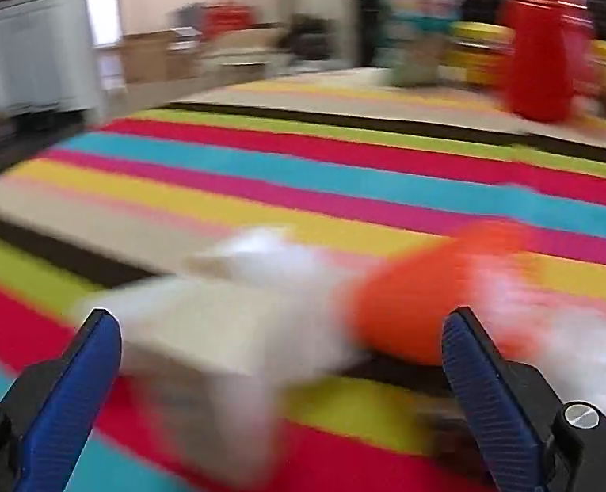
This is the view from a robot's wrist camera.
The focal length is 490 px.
### Range to pixel (308, 394), in inches?
The camera is 11.4 in from pixel (308, 394).

### Pixel (199, 138) or pixel (192, 72): which one is nearer the camera?
Pixel (199, 138), by the look of it.

### Report the depth difference of pixel (90, 35) with respect to pixel (501, 302). Report lengths in inches.
About 105.0 in.

### What distance separates pixel (151, 29) from the camera, in inches?
Its depth is about 153.3 in.

### What's the distance from my viewpoint to pixel (390, 226), in inches?
Estimated at 17.2 in.

### Between pixel (308, 394) and pixel (390, 226), how far is it, in inches?
Close to 7.7 in.

